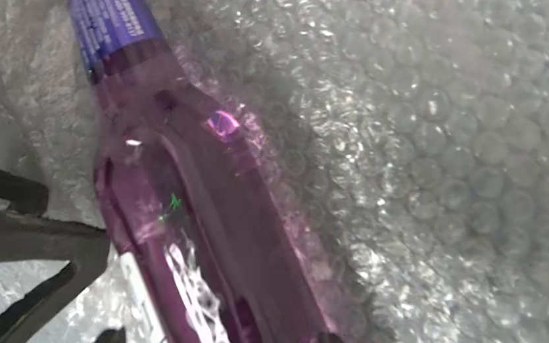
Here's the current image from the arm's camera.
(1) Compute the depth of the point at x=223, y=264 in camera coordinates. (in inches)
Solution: I'd say 5.2 inches.
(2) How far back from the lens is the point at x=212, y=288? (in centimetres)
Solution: Somewhere near 13.0 centimetres.
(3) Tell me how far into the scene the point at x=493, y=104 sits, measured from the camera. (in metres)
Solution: About 0.157 metres.
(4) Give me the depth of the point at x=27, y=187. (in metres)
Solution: Roughly 0.186 metres from the viewpoint.
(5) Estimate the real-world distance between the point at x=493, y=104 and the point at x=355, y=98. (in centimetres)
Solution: About 4.5 centimetres.
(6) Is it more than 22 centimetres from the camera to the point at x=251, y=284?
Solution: No
